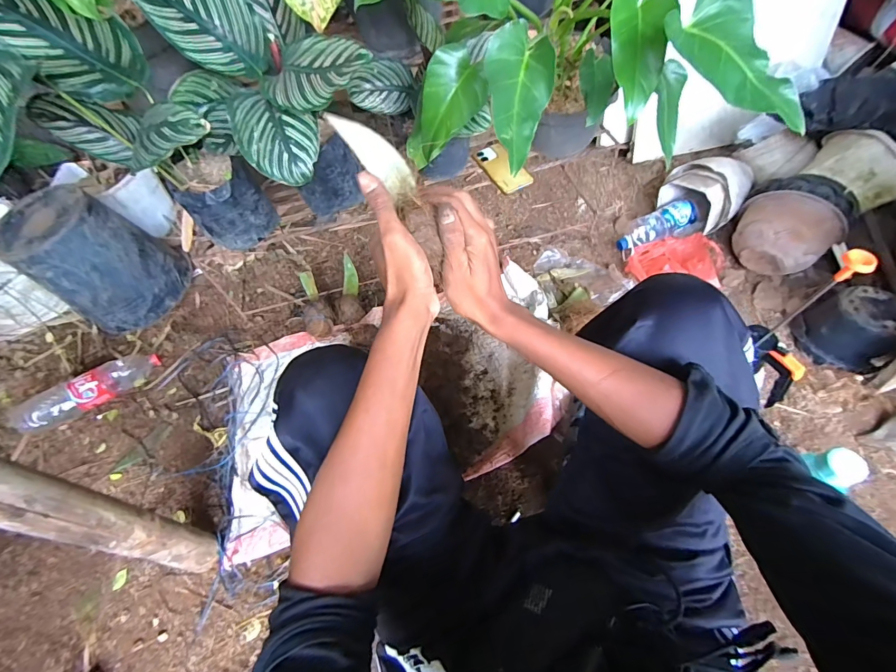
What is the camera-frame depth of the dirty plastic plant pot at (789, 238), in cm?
96.1
